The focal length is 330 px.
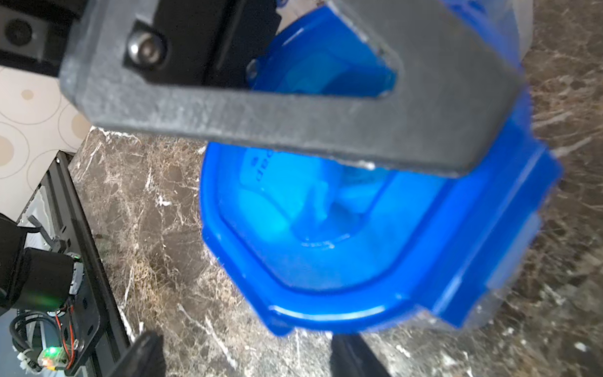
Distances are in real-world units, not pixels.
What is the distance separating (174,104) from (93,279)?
394mm

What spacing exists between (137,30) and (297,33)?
4.7cm

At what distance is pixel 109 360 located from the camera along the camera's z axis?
31.6cm

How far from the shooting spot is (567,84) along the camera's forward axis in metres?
0.201

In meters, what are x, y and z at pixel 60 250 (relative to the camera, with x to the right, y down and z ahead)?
(-0.326, 0.078, 0.408)

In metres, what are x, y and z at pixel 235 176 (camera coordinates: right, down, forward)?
(-0.019, -0.003, 0.093)

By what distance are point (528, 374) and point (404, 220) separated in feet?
0.487

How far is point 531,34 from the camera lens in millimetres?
206

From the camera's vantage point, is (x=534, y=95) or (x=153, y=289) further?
(x=153, y=289)

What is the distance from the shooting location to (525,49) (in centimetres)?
20.9

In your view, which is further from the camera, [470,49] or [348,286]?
[348,286]

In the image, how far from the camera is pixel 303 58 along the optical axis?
0.305ft

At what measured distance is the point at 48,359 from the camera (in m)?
0.334

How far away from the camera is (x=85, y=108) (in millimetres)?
65

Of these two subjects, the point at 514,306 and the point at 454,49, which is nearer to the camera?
the point at 454,49

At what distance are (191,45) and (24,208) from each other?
72.3cm

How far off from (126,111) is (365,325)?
0.208 ft

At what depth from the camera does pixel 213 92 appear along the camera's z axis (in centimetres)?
6.1

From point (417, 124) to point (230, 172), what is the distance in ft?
0.178

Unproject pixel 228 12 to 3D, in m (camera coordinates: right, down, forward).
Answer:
(-0.018, -0.040, 0.076)

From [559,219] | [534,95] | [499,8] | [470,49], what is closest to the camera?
[470,49]

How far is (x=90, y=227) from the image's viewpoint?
42.2 centimetres

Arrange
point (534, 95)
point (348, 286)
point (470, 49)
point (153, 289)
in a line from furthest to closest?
point (153, 289) → point (534, 95) → point (348, 286) → point (470, 49)
